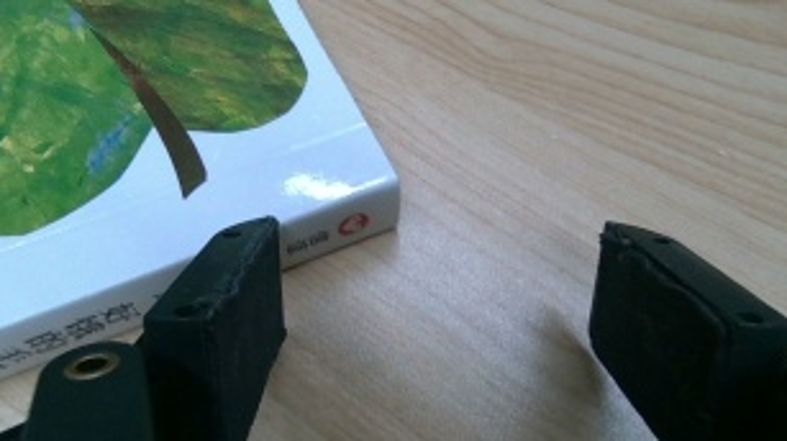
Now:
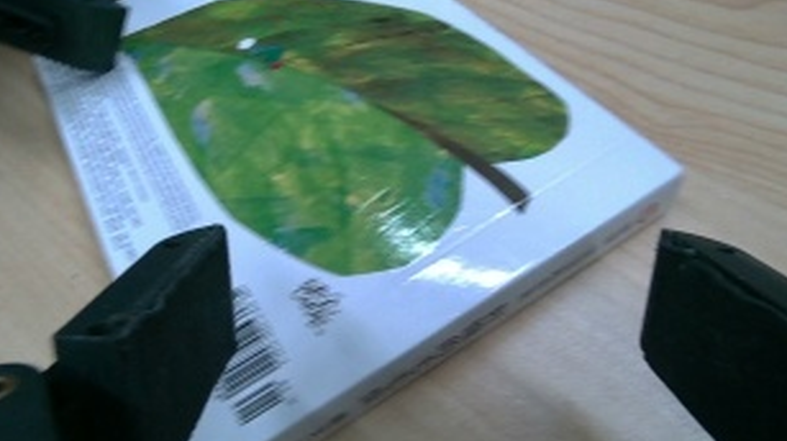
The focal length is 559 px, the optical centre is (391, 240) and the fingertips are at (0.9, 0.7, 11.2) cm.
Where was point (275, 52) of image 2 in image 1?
out of view
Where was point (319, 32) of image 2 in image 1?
out of view
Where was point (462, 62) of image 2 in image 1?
[220, 3]
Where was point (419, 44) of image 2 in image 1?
out of view
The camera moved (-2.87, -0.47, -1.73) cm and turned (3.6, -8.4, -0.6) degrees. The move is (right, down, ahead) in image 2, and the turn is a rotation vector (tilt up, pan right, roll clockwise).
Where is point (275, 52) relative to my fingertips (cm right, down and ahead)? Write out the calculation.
Same point in image 1: out of view, so can't triangulate
Estimated depth ≈ 17.6 cm
Right of the camera = (x − centre x) × depth ÷ focal length = (275 − 391) × 17.6 ÷ 559 = -3.7 cm
Down from the camera = (y − centre y) × depth ÷ focal length = (52 − 240) × 17.6 ÷ 559 = -5.9 cm
Offset = (right, down, depth) − fingertips = (-3.7, -5.9, 17.6) − (0.9, 0.7, 11.2) = (-4.6, -6.6, 6.4) cm
Between the fingers? no
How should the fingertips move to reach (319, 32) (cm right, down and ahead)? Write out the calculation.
Same point in image 1: out of view, so can't triangulate
Estimated depth ≈ 17.9 cm
Right of the camera = (x − centre x) × depth ÷ focal length = (319 − 391) × 17.9 ÷ 559 = -2.3 cm
Down from the camera = (y − centre y) × depth ÷ focal length = (32 − 240) × 17.9 ÷ 559 = -6.7 cm
Offset = (right, down, depth) − fingertips = (-2.3, -6.7, 17.9) − (0.9, 0.7, 11.2) = (-3.2, -7.4, 6.7) cm
Between the fingers? no
